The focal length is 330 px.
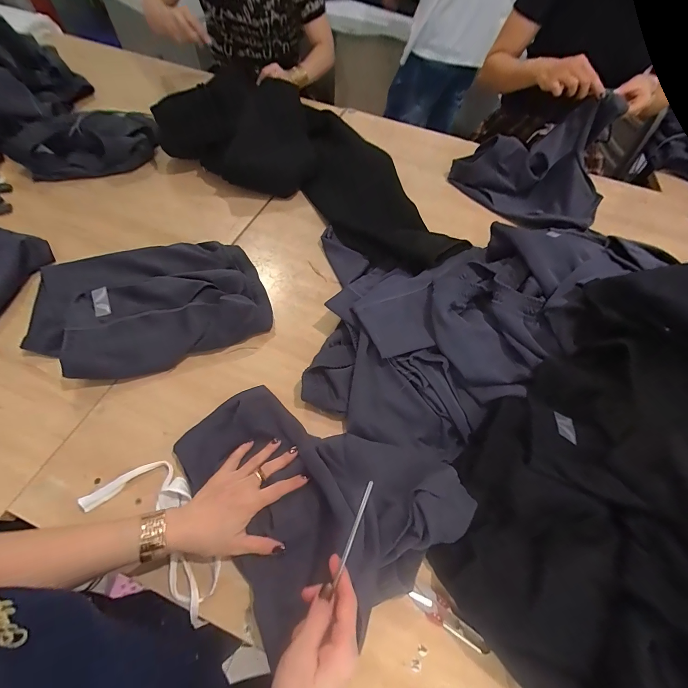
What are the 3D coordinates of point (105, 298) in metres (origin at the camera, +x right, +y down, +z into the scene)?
(-0.407, -0.078, 0.563)

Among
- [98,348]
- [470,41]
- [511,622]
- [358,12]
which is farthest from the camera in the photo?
[358,12]

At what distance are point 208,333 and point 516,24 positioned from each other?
1022 millimetres

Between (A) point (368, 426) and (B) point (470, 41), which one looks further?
(B) point (470, 41)

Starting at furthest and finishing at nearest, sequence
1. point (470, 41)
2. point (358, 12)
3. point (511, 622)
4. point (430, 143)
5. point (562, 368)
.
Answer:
point (358, 12) > point (470, 41) > point (430, 143) > point (562, 368) > point (511, 622)

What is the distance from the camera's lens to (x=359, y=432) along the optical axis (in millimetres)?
478

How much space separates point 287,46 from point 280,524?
4.293ft

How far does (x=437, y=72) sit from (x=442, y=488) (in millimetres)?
1507

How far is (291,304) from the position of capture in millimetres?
620

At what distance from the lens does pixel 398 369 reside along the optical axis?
498 millimetres

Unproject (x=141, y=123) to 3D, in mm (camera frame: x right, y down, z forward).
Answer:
(-486, -528, 790)

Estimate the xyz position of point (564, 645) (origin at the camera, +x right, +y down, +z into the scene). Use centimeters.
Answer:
(22.8, 31.2, 34.1)

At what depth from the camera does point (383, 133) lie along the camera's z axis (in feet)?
3.049

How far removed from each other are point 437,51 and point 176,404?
4.742ft

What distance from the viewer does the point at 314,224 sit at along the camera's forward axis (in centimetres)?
71.4

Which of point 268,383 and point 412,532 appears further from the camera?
point 268,383

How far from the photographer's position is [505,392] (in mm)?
475

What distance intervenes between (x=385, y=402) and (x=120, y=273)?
0.541m

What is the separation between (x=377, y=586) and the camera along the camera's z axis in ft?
1.223

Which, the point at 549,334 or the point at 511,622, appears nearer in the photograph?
the point at 511,622

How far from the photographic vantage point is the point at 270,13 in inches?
34.37

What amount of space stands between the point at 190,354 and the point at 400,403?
1.148 feet

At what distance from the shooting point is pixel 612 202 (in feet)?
2.705
